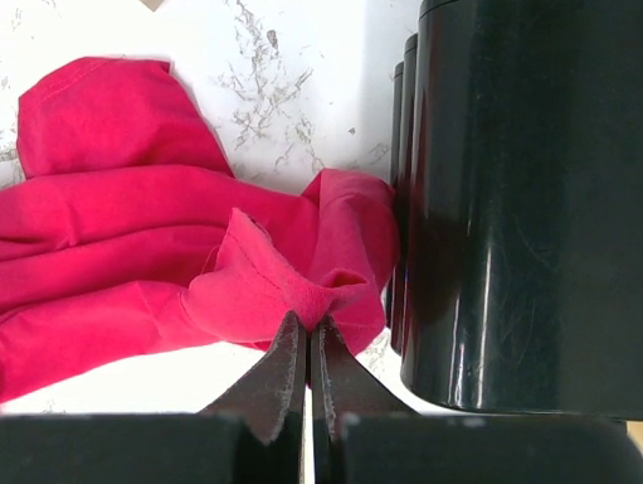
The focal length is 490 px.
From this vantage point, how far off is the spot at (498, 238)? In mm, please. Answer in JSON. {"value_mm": 215}
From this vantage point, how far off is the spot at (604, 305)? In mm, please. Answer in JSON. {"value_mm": 213}
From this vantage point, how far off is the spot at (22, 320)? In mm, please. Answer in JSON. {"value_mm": 405}
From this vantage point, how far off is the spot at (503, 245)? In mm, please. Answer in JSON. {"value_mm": 214}
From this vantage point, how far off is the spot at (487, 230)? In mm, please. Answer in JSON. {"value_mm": 216}
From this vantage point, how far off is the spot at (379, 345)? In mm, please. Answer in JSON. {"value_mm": 407}
